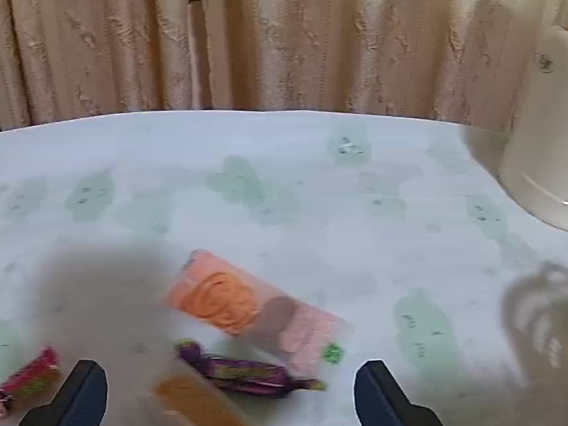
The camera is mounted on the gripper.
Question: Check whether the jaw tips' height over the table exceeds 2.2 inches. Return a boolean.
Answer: true

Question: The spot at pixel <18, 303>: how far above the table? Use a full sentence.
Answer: Relative to the table, the height of the spot at pixel <18, 303> is 0 inches.

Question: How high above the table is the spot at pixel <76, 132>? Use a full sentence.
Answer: Relative to the table, the height of the spot at pixel <76, 132> is 1 inch.

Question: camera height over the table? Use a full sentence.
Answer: The camera is 8 inches above the table.

